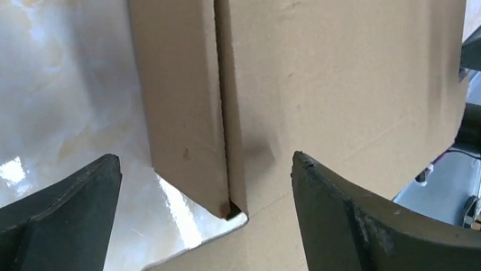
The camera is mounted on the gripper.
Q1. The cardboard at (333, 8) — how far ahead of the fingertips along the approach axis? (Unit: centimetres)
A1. approx. 6.6 cm

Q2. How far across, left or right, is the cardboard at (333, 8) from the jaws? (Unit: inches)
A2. right: 2.4 in

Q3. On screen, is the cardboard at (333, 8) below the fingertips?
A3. no

